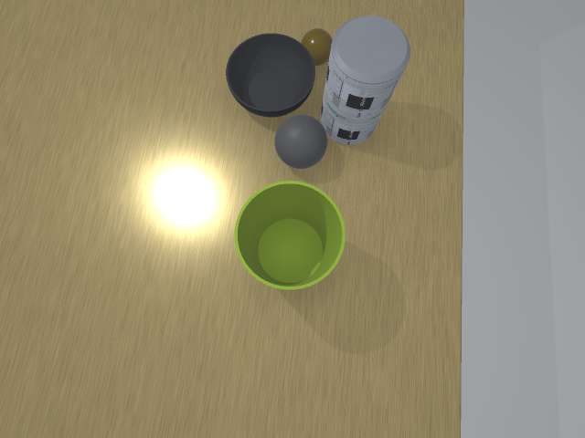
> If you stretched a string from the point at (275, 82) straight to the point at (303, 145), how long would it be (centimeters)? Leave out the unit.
12
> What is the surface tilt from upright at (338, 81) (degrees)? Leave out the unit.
0
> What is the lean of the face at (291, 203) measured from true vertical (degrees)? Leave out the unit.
4
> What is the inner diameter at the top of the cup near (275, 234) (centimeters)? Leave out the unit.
8
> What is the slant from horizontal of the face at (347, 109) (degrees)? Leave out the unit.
90
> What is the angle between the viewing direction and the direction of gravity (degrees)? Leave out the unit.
13
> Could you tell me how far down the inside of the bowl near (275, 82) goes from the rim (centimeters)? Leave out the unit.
3
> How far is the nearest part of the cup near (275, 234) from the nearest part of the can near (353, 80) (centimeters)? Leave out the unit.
9
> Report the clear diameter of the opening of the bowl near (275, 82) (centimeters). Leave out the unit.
9
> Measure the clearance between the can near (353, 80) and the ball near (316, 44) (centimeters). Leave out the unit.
4
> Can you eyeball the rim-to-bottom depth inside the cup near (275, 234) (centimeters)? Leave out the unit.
10
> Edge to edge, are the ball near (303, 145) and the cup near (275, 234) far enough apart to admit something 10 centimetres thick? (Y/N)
N.
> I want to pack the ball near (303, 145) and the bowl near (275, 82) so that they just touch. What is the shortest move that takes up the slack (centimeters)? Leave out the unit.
1
